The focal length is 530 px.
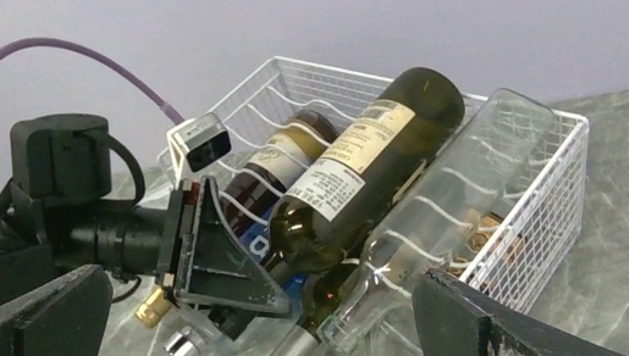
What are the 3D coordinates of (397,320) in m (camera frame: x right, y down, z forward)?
(0.061, 0.106, 0.392)

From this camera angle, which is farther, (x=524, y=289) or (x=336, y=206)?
(x=524, y=289)

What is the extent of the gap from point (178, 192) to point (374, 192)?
15.7 centimetres

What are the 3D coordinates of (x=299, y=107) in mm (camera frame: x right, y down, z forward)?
(-20, -86, 667)

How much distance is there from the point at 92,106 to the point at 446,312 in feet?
2.533

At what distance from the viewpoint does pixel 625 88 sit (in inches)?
26.19

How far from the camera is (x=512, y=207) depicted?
16.21 inches

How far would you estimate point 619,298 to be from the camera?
47.4cm

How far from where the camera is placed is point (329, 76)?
601 mm

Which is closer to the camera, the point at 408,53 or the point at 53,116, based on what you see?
the point at 53,116

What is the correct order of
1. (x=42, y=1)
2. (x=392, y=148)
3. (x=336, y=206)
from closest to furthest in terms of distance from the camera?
(x=336, y=206) → (x=392, y=148) → (x=42, y=1)

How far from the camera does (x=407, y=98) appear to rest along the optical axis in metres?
0.474

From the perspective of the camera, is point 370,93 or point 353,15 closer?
point 370,93

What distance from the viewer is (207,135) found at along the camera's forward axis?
1.436 ft

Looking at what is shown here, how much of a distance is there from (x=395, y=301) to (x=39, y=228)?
27.1 centimetres

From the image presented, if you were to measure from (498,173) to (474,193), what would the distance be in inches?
1.08

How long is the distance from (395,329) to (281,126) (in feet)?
1.013

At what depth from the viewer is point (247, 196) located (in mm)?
599

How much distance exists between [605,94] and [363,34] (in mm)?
300

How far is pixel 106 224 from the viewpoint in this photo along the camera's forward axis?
407mm

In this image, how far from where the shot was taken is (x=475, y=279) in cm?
37.0

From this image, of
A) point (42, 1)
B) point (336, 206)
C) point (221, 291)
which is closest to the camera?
point (221, 291)

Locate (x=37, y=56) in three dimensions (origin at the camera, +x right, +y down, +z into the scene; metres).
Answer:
(-0.395, -0.173, 0.739)
